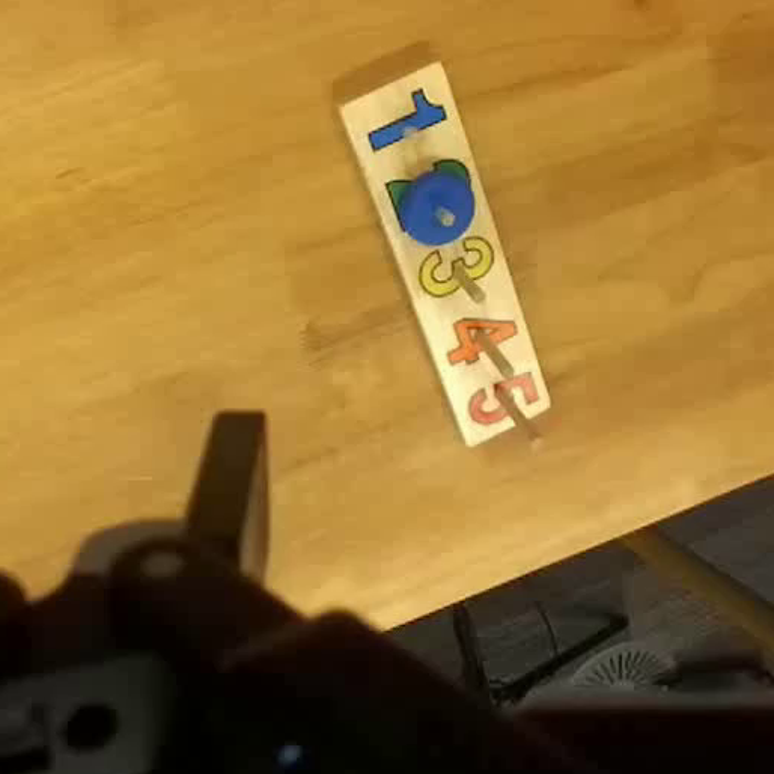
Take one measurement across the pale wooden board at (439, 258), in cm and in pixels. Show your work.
Real size ≈ 5.5 cm
Endpoints: (400, 273), (500, 237)
Size in pixels = √((500 - 400)² + (273 - 237)²) = 106 px
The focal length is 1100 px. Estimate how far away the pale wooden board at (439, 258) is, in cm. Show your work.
Distance from the camera = focal length · real size / size in pixels = 1100 · 5.5 / 106 = 57.1 cm
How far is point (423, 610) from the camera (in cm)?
66.9
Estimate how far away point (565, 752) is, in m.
0.079
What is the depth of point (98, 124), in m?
0.493
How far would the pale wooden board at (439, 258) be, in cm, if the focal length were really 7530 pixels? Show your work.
Distance from the camera = focal length · real size / size in pixels = 7530 · 5.5 / 106 = 390.7 cm
